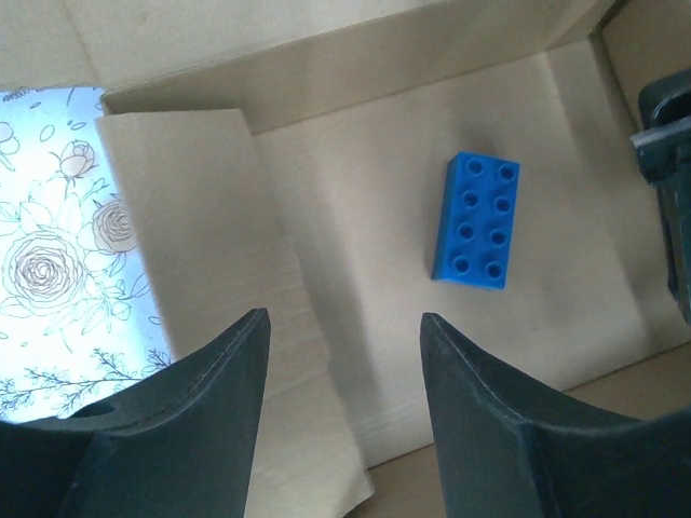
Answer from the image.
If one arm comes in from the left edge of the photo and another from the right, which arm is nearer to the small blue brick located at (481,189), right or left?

right

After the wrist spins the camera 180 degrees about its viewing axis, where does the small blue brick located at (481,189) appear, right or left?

left

